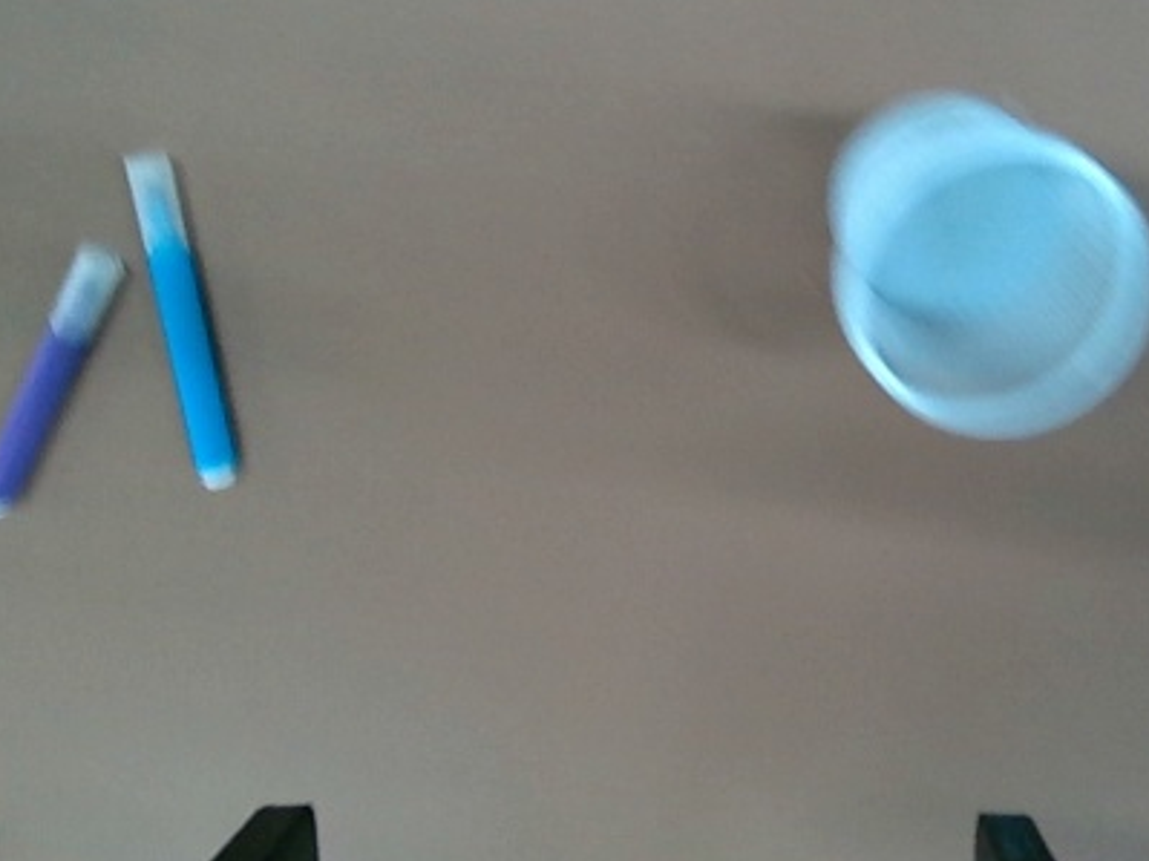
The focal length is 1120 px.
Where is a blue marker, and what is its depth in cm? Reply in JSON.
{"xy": [154, 171], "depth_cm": 41.2}
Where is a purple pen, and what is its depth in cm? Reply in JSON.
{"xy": [87, 286], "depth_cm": 42.6}
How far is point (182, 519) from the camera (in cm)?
47.3
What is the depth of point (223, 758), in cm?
52.4
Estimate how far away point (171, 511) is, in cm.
47.2
